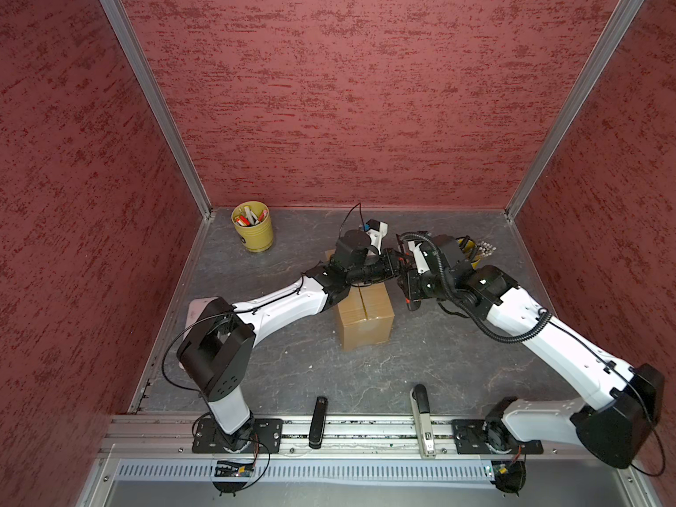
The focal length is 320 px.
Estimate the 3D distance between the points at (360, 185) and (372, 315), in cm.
55.1
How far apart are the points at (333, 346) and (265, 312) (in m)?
0.440
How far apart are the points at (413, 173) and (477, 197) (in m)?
0.292
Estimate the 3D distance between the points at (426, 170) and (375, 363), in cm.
66.1
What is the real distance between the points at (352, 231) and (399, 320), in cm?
40.9
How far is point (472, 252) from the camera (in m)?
0.591
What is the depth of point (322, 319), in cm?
95.2
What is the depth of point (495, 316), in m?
0.511
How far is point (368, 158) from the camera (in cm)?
107.7
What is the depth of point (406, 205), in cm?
125.9
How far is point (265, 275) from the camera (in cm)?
104.8
